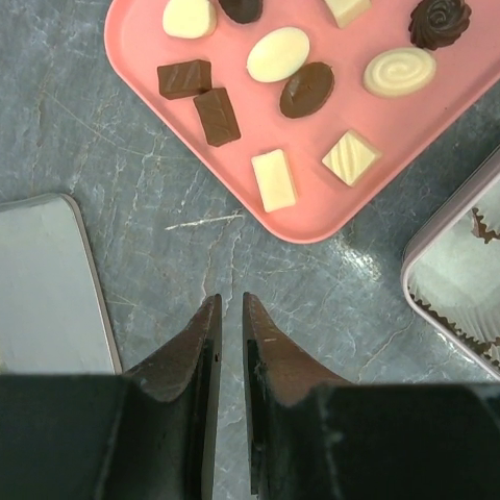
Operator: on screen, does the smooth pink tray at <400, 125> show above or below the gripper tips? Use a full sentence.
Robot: The smooth pink tray at <400, 125> appears above the gripper tips in the image.
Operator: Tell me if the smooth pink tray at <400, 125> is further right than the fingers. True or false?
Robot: True
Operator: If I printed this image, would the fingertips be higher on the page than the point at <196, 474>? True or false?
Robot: True.
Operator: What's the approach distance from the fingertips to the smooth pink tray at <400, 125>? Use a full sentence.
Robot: Counting only the direction the gripper points, the smooth pink tray at <400, 125> is ahead of the jaw tips by 12.8 cm.
